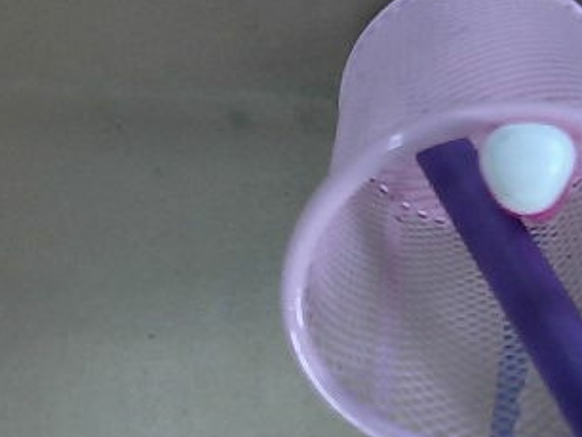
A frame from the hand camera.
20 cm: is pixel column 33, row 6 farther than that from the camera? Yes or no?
yes
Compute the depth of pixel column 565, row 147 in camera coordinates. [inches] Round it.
I'd estimate 6 in.
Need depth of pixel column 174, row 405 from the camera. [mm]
About 331 mm.
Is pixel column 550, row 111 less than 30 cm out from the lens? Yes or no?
yes
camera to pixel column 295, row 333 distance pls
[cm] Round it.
Around 18 cm.
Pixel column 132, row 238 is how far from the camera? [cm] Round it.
Roughly 29 cm.
